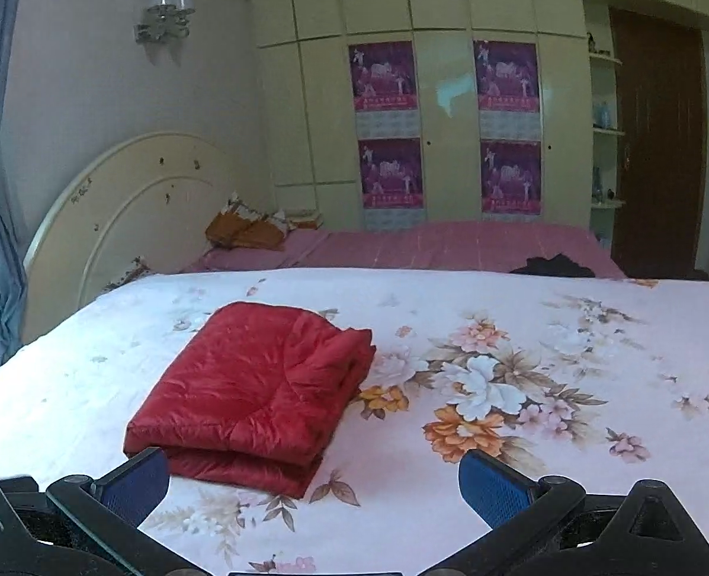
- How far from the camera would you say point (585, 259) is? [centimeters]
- 166.9 centimeters.
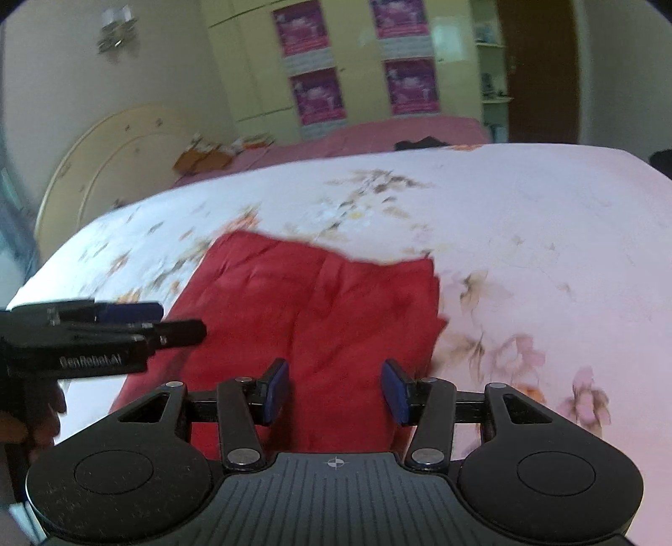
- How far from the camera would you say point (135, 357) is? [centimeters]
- 15.4 centimeters.
